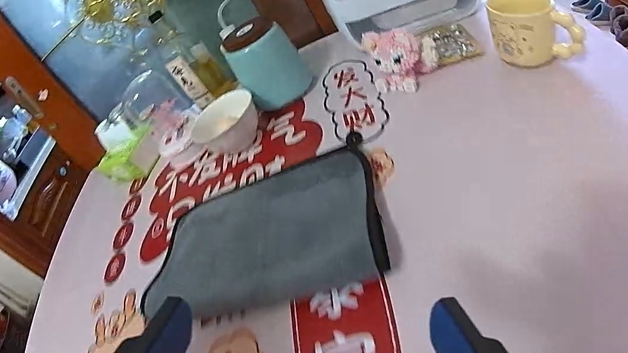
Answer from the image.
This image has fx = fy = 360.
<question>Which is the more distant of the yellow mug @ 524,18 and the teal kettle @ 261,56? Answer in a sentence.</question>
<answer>The teal kettle is further away.</answer>
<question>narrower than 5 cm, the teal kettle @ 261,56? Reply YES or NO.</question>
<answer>NO.</answer>
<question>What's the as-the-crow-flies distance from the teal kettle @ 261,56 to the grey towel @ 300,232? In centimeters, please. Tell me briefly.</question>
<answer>~29.1 cm</answer>
